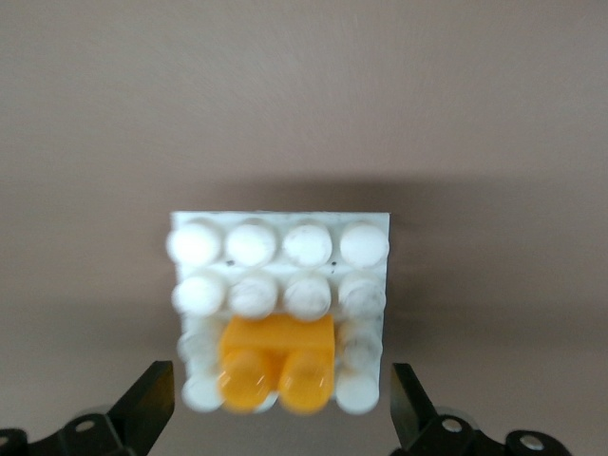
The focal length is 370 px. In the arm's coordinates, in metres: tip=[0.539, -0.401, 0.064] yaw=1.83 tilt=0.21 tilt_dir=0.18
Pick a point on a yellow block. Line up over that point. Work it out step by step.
Yellow block: pixel (277, 366)
Going straight down, the gripper lands at: (287, 341)
Offset right in the image: about -0.005 m
Offset up in the image: about -0.011 m
Image right, in the arm's axes = (cos(yaw), sin(yaw)) = (cos(1.83), sin(1.83)) = (-0.256, 0.967)
Image up, in the arm's axes = (-sin(yaw), cos(yaw)) = (-0.967, -0.256)
Move = offset right * image right + offset up * image up = -0.005 * (-0.256, 0.967) + (-0.011) * (-0.967, -0.256) = (0.012, -0.002) m
New position = tip + move = (0.539, -0.401) + (0.012, -0.002) = (0.551, -0.403) m
Length of the move = sqrt(0.012^2 + (-0.002)^2) = 0.012 m
Lined up before moving (within 0.02 m)? 0.012 < 0.02, so yes
